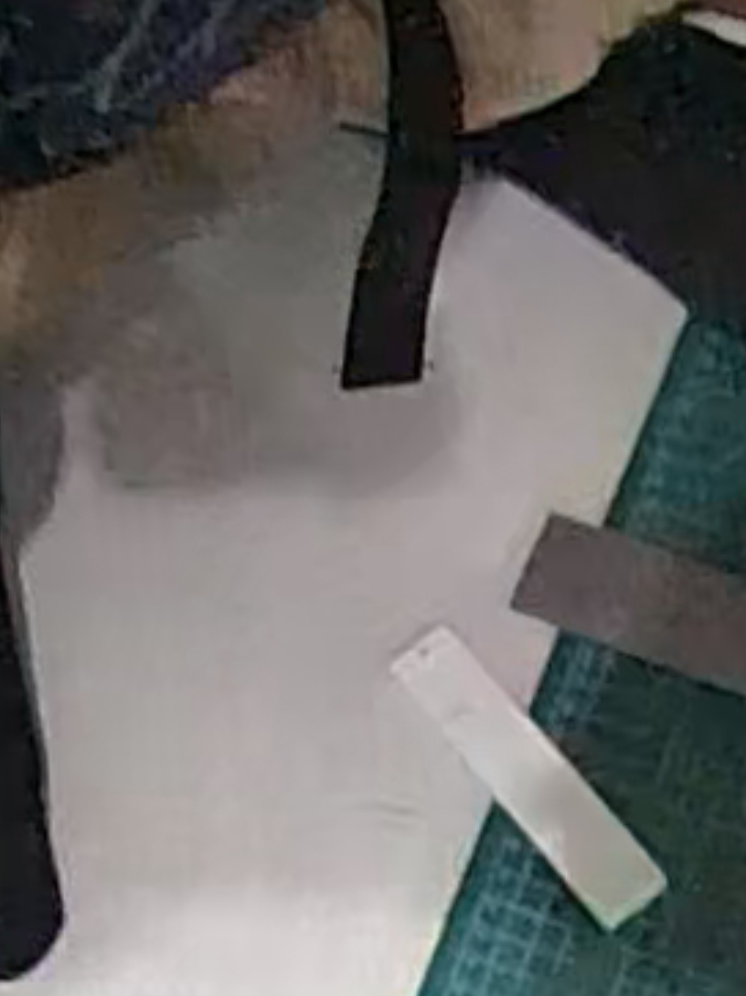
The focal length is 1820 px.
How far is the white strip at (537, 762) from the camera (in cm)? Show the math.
Edges: (416, 639), (642, 912)
Actual size ~ 11.6 cm
Size in the image = sqrt((642 - 416)**2 + (912 - 639)**2) = 354 px
Distance from the camera = focal length * actual size / size in the image = 1820 * 11.6 / 354 = 59.6 cm
